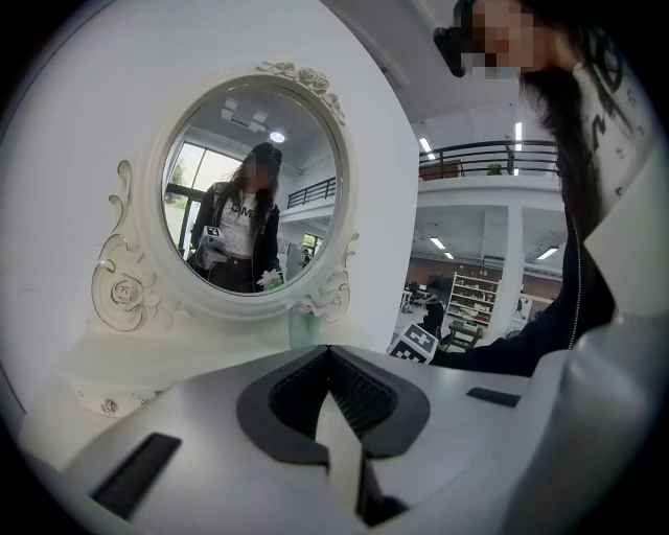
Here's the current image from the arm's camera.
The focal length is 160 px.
- How far does the camera sit from point [237, 147]?
A: 1195 mm
B: 128 mm
C: 270 mm
D: 568 mm
- C
- depth of point [339, 194] relative to point [250, 334], how much more
A: 393 mm
B: 236 mm
C: 85 mm
D: 142 mm
- D
- which one closer to camera, point [266, 353] or point [421, 342]?
A: point [266, 353]
B: point [421, 342]
- B
- what depth is point [207, 210] at
A: 259 mm
B: 123 mm
- A
- How far off is point [430, 341] from whoever took this picture?
A: 444 mm
B: 127 mm
C: 237 mm
- C
- Based on this photo, what's the distance between point [207, 210] and point [237, 147]?
A: 285 mm
B: 87 mm
C: 158 mm
D: 515 mm
- C
